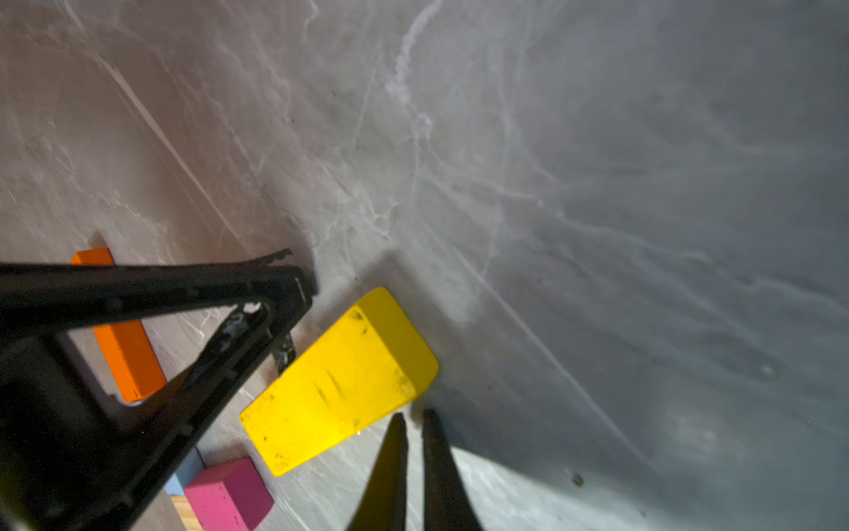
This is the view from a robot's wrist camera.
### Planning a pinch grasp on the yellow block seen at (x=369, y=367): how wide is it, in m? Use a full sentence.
To fit around the yellow block seen at (x=369, y=367), the fingers should spread 0.028 m.

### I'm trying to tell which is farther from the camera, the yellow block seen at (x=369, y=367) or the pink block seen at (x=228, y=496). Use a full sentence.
From the camera's viewpoint, the farther of the yellow block seen at (x=369, y=367) and the pink block seen at (x=228, y=496) is the pink block.

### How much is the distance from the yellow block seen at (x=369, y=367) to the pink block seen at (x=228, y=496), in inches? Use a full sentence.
The distance separating the yellow block seen at (x=369, y=367) and the pink block seen at (x=228, y=496) is roughly 5.2 in.

